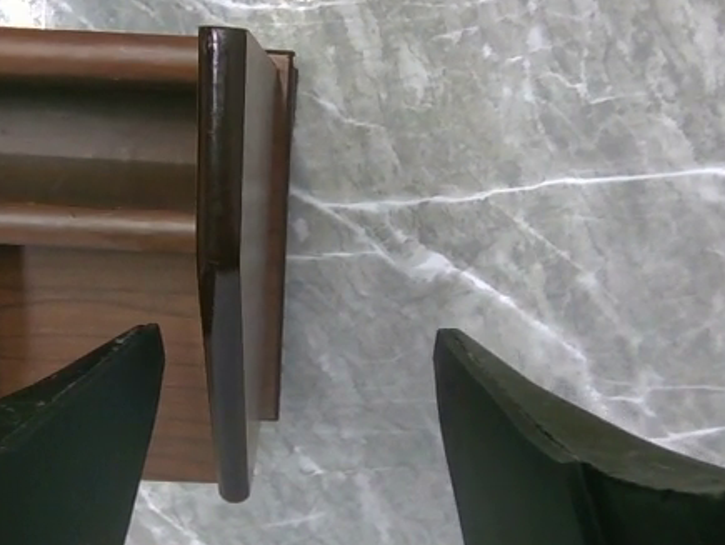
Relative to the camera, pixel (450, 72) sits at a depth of 10 inches.
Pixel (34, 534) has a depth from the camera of 3 inches.
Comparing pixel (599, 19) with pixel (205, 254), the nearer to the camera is pixel (205, 254).
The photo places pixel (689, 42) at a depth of 10 inches.
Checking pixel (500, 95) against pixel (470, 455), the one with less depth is pixel (470, 455).
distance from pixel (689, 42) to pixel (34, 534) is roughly 11 inches
